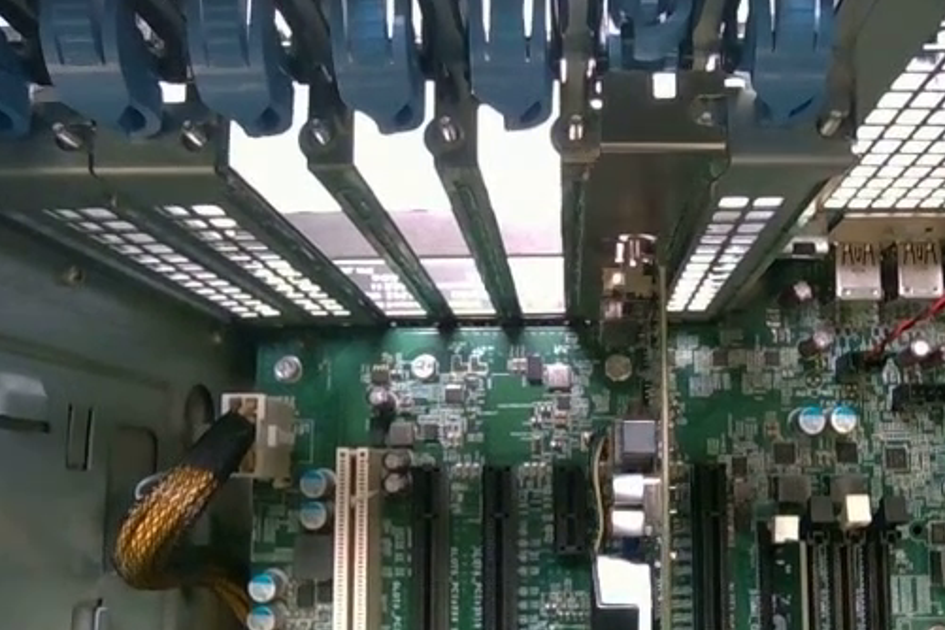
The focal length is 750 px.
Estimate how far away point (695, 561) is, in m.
0.217
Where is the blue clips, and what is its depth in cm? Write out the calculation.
Pixel: (374, 42)
Endpoints: (334, 59), (416, 46)
Apparent span = √((416 − 334)² + (59 − 46)²) = 83 px
Real span ≈ 1.2 cm
Depth = focal length × real span / apparent span = 750 × 1.2 / 83 = 10.8 cm
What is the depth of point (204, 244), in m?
0.152
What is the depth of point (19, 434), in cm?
14.1
